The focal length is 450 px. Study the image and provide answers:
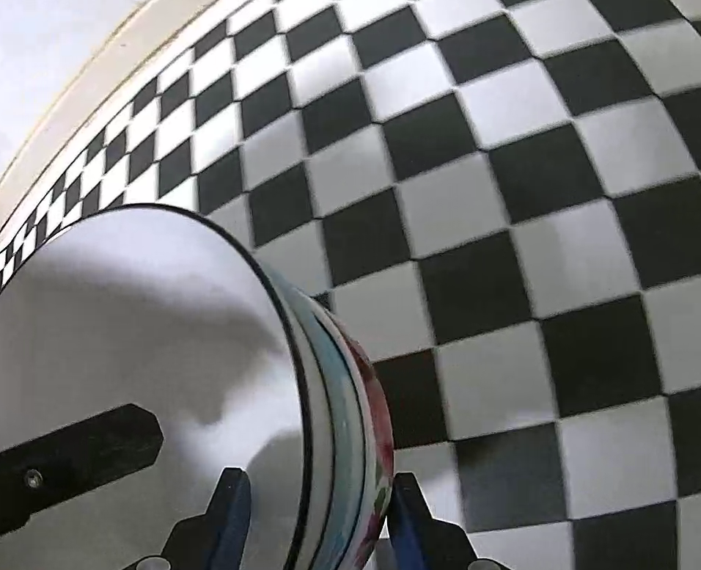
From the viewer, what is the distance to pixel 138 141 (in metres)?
0.330

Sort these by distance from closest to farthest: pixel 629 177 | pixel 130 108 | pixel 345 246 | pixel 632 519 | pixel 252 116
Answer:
pixel 632 519
pixel 629 177
pixel 345 246
pixel 252 116
pixel 130 108

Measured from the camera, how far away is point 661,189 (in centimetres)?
14.0

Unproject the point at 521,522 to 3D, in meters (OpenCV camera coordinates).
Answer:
(0.065, 0.084, 0.140)

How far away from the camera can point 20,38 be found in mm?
288

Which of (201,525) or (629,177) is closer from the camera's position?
(201,525)

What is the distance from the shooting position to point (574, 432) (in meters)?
0.140

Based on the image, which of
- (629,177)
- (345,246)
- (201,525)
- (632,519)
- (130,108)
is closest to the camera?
(201,525)

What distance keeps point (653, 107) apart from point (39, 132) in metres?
0.548

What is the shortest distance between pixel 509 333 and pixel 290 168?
0.461 feet

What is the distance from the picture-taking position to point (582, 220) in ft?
0.506

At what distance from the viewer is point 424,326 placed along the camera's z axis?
17.9 cm

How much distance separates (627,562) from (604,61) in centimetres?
20.0

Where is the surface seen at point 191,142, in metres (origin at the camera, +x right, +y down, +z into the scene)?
(-0.106, -0.101, 0.287)

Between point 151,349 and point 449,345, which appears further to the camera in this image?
point 449,345

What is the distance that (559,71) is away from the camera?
0.169 meters

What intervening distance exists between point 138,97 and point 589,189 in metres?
0.364

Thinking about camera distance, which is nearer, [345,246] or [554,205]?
[554,205]

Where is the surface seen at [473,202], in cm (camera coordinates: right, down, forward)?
(5.0, -3.5, 17.9)

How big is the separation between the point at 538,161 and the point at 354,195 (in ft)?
0.280

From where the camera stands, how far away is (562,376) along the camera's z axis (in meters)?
0.147

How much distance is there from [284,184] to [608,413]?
186 millimetres

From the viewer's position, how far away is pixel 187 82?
0.309 meters
